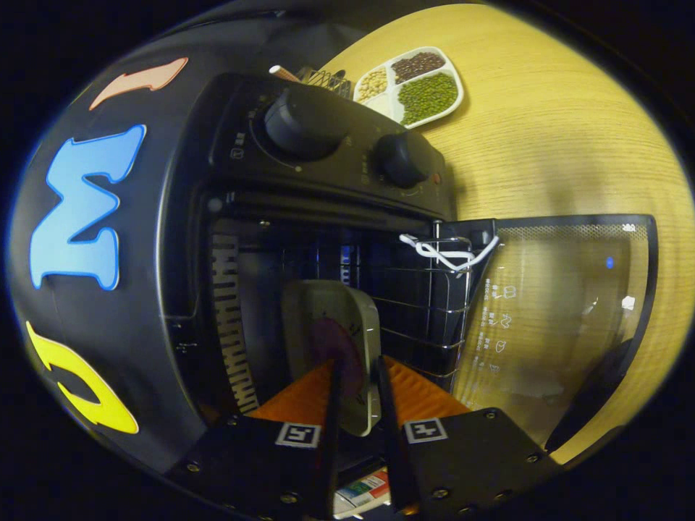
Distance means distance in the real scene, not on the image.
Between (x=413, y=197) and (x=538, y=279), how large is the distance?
0.323 feet

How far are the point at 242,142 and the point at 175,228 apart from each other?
3.9cm

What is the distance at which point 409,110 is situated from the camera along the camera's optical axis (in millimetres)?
177

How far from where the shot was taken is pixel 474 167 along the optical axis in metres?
0.149

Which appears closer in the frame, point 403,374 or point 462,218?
point 403,374

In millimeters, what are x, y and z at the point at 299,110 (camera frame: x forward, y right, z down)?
(66, -18, -62)

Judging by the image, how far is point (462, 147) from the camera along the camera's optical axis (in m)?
0.153

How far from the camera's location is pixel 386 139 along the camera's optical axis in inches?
3.94

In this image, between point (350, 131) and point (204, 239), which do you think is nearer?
point (204, 239)

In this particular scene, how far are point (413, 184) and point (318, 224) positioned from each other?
56 millimetres

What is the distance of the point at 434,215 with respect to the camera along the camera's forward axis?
5.13 inches

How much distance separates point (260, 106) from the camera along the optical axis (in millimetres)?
66

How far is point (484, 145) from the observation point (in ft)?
0.450

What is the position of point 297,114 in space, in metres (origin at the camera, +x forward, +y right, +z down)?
(0.065, -0.018, -0.059)

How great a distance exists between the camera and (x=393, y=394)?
3.43 inches

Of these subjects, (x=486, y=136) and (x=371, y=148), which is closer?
(x=371, y=148)

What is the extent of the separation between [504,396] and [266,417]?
0.537 ft

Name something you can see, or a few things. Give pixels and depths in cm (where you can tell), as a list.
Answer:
- black electric oven (321, 166): 8.2 cm
- wire utensil holder (321, 76)
- cream plate (328, 311)
- wire rack (422, 311)
